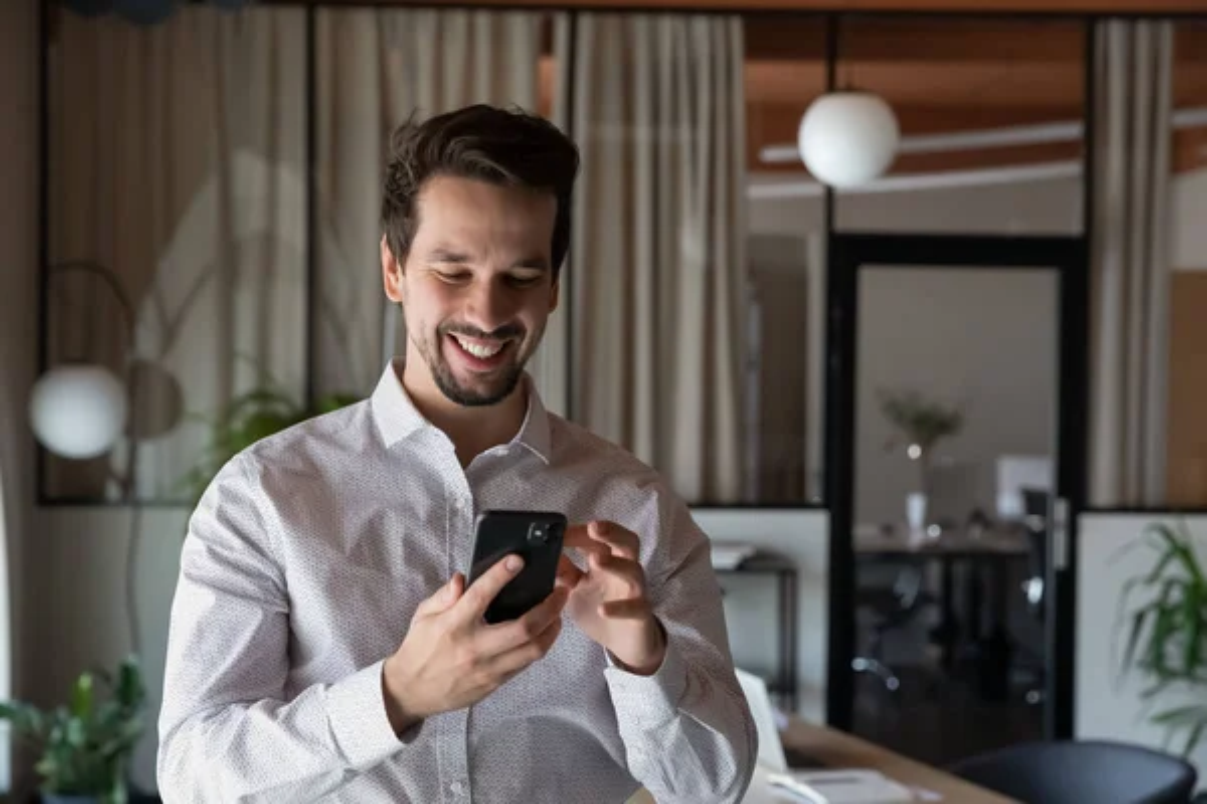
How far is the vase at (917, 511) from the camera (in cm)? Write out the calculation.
Opposite edges: (916, 491), (916, 532)
True size ≈ 16.1 cm
Size in pixels = 532 − 491 = 41 px
Focal length ≈ 1660 px
Depth = focal length × true size ÷ size in pixels = 1660 × 16.1 ÷ 41 = 651.9 cm
